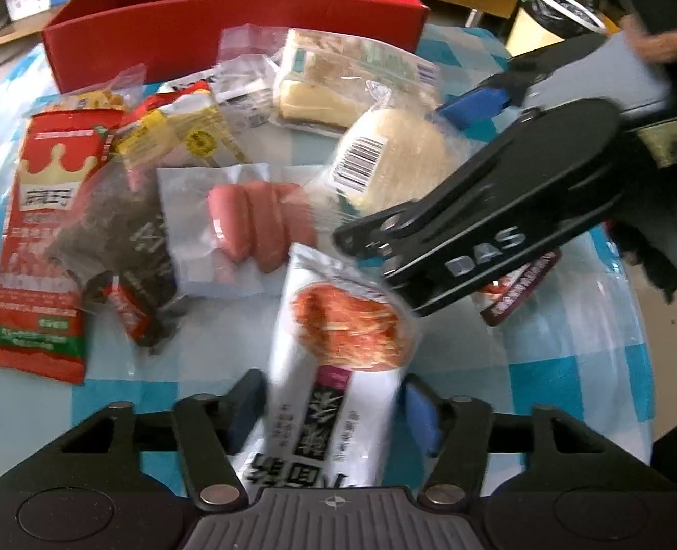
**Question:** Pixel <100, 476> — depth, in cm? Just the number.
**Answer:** 5.5

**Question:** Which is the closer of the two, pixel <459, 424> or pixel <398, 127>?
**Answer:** pixel <459, 424>

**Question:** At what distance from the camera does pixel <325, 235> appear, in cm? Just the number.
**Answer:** 18.1

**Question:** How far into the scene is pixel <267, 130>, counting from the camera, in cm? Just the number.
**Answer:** 22.6

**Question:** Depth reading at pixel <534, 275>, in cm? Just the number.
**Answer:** 20.1

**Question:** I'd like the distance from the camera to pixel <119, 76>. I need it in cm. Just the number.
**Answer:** 21.4

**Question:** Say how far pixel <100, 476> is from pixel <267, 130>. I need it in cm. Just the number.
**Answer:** 21.4

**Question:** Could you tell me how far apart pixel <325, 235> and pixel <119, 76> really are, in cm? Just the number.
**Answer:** 19.9

